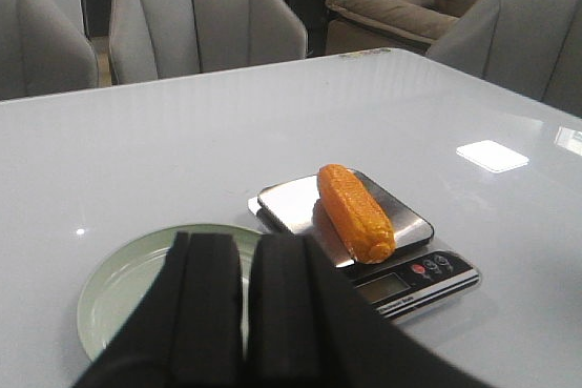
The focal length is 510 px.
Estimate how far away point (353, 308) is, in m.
0.084
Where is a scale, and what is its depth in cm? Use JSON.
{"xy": [424, 274], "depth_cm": 46.9}
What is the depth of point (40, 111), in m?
0.792
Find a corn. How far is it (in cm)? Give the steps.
Pixel: (364, 227)
Endpoints: (334, 225), (374, 200)
Size in pixels = sqrt((374 - 334)**2 + (225 - 200)**2) = 47 px
Real size ~ 4.3 cm
Depth = focal length * real size / size in pixels = 510 * 4.3 / 47 = 46.7 cm
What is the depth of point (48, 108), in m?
0.804
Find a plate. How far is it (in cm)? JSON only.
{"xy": [116, 287], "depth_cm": 45.0}
